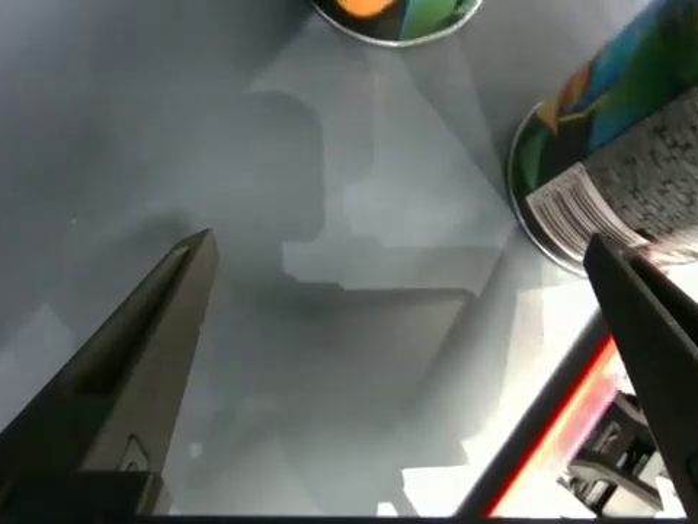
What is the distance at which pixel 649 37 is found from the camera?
0.313 ft

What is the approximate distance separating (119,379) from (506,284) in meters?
0.115

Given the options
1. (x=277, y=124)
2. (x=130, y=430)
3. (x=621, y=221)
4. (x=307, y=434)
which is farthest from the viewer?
(x=277, y=124)

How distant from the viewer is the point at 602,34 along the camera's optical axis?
167 mm

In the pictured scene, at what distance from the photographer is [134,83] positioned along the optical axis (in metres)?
0.163

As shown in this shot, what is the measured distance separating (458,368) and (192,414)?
8.0 cm

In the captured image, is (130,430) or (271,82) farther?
(271,82)

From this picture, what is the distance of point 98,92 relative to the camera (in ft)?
0.534

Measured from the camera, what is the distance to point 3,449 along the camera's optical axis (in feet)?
0.231

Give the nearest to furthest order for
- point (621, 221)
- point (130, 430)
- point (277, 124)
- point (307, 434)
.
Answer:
point (130, 430) → point (621, 221) → point (307, 434) → point (277, 124)

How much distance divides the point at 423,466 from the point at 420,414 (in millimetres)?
15

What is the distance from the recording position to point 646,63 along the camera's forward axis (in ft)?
0.312

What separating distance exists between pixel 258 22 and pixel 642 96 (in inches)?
4.93

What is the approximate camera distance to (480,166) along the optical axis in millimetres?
159

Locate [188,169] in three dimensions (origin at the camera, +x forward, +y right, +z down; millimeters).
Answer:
(159, -52, -30)

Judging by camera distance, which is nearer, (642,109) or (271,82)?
(642,109)

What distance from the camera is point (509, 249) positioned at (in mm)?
154

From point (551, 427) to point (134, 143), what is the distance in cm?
16.2

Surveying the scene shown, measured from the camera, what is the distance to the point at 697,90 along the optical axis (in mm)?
83

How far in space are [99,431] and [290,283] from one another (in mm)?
84

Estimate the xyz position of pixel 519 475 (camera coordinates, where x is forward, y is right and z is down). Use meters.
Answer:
(0.143, 0.052, 0.065)

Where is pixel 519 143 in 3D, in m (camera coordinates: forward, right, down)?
(0.153, 0.055, -0.038)

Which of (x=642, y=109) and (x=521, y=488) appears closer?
(x=642, y=109)
